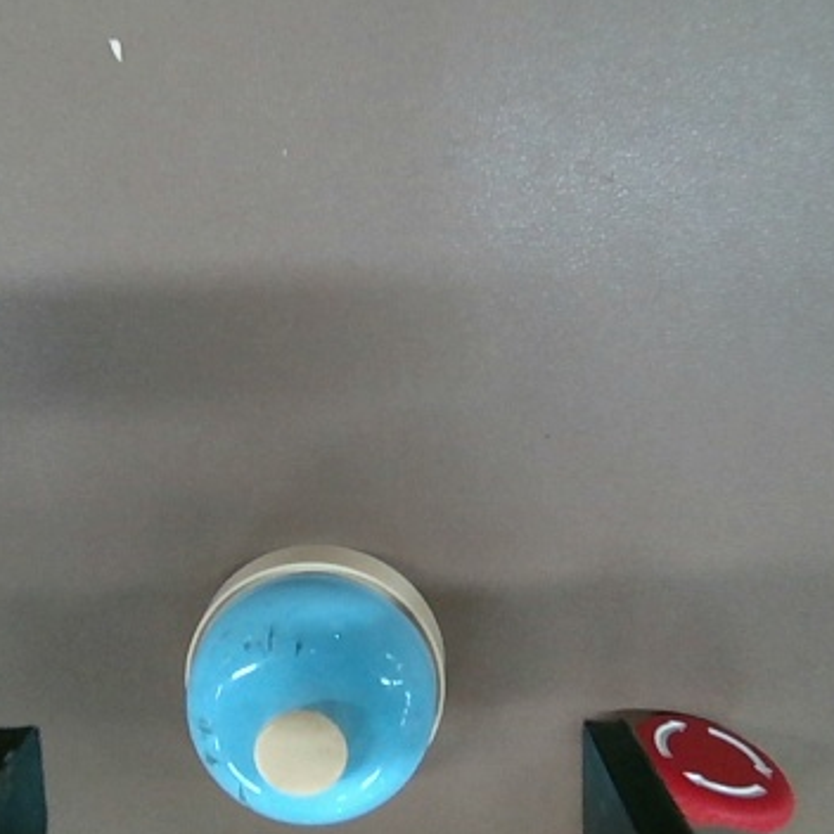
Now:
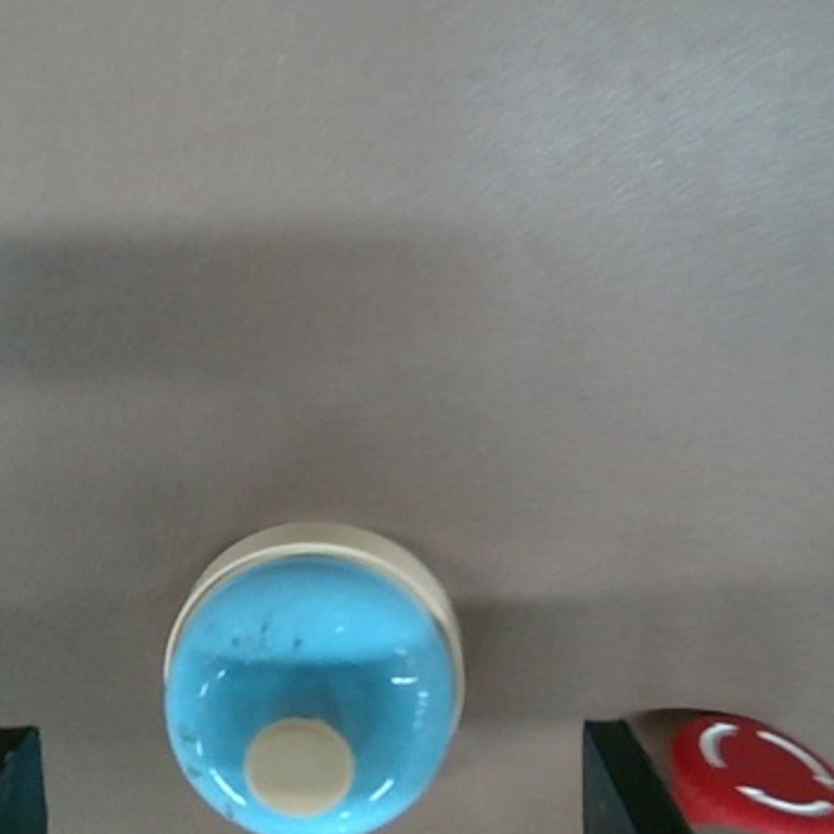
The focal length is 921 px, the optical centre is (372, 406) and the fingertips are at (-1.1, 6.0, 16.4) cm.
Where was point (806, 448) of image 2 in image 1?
[743, 478]
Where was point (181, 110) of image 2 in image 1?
[200, 193]
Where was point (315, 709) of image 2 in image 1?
[315, 705]
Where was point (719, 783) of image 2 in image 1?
[667, 770]
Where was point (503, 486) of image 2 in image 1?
[478, 513]
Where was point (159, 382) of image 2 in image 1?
[181, 424]
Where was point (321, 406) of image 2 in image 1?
[320, 444]
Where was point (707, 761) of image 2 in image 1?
[659, 753]
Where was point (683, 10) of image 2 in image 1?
[623, 107]
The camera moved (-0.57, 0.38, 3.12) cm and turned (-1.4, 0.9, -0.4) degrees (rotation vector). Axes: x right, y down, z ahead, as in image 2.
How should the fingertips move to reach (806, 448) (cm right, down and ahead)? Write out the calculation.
Same point in image 1: (743, 478)
Lens distortion: small
Corrected for the turn = (743, 478) rotated by (1.4, -0.9, 0.4) degrees = (725, 458)
Shift in x = 725 - 806 = -81 px
Pixels from centre = 725 - 372 = 353 px
Depth = (focal length * move right - pixels from centre * move ahead) / shift = (921 * (-0.57) - 353 * 3.12) / (-81) = (-524.97 - 1101.36) / (-81) = -1626.33 / (-81) = 20.1 cm
Right of the camera = (x - centre x) * depth / focal length = (806 - 372) * 20.1 / 921 = 9.5 cm
Down from the camera = (y - centre y) * depth / focal length = (448 - 406) * 20.1 / 921 = 0.9 cm
From the fingertips = (right, down, depth) - fingertips = (9.5, 0.9, 20.1) - (-1.1, 6.0, 16.4) = (10.6, -5.1, 3.7) cm
Between the fingers? no
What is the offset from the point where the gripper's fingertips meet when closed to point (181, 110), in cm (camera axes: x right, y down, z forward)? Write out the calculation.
Same point in image 1: (200, 193)
Lens distortion: small
Corrected for the turn = (200, 193) rotated by (1.4, -0.9, 0.4) degrees = (185, 167)
Shift in y = 167 - 110 = 57 px
Pixels from centre = 167 - 406 = -239 px
Depth = (focal length * move down - pixels from centre * move ahead) / shift = (921 * 0.38 - (-239) * 3.12) / 57 = (349.98 - (-745.68)) / 57 = 1095.66 / 57 = 19.2 cm
Right of the camera = (x - centre x) * depth / focal length = (181 - 372) * 19.2 / 921 = -4.0 cm
Down from the camera = (y - centre y) * depth / focal length = (110 - 406) * 19.2 / 921 = -6.2 cm
From the fingertips = (right, down, depth) - fingertips = (-4.0, -6.2, 19.2) - (-1.1, 6.0, 16.4) = (-2.9, -12.2, 2.8) cm
Between the fingers? no
